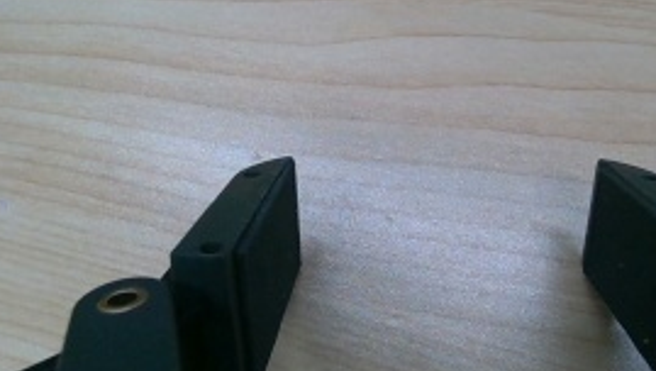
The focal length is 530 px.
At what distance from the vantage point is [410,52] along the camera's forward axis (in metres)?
0.137

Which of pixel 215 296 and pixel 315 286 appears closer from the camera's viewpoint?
pixel 215 296

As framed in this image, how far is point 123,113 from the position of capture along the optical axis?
137mm

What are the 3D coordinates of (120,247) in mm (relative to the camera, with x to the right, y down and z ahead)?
(-44, 13, 120)

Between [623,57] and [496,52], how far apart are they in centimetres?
3.4

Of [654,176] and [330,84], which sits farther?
[330,84]

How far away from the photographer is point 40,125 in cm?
13.7

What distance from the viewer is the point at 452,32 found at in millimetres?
139

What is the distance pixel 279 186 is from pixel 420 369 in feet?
0.150

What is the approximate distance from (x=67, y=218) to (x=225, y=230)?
0.220ft

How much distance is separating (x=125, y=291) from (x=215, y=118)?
0.071m

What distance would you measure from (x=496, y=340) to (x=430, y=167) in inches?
1.61

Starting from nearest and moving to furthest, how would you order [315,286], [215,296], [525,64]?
[215,296] → [315,286] → [525,64]

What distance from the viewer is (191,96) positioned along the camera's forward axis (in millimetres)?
137

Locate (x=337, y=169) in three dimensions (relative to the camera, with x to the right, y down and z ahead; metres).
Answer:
(0.003, -0.004, 0.123)

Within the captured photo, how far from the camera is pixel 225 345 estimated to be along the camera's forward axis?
0.233ft

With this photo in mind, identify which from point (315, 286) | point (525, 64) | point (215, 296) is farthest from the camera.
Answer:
point (525, 64)

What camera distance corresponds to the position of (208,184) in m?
0.125

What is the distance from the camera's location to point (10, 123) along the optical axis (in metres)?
0.139

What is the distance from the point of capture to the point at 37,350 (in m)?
0.112

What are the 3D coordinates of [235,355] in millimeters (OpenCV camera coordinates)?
(-12, 22, 71)

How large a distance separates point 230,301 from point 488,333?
0.188 ft
